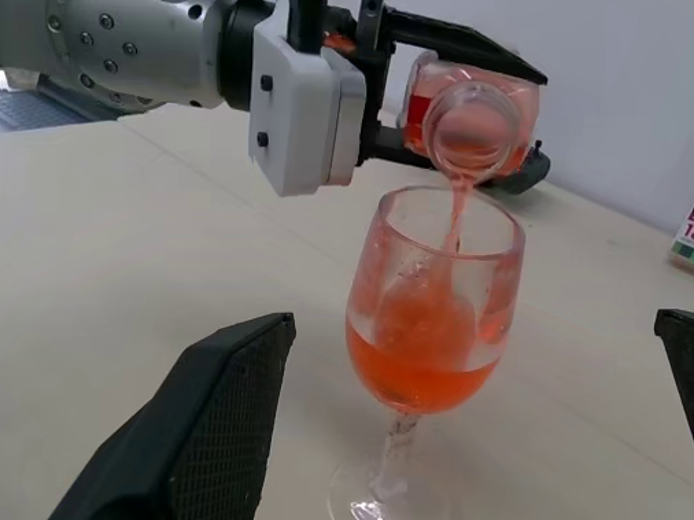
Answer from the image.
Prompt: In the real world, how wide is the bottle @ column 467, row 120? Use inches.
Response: Maybe 2.3 inches.

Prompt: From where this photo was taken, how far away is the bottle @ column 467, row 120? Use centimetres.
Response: That's 22.0 centimetres.

